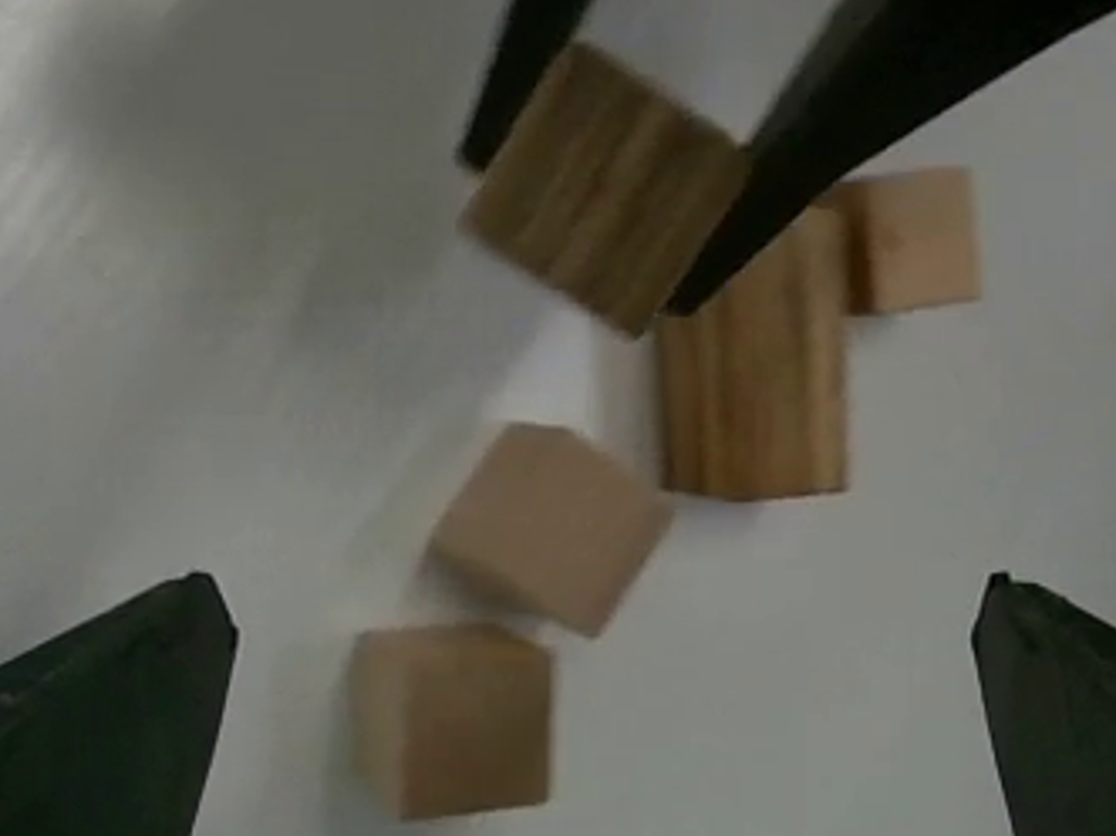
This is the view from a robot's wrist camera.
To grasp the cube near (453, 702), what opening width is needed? 3.8 centimeters
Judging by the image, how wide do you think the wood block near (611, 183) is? 3.0 centimeters
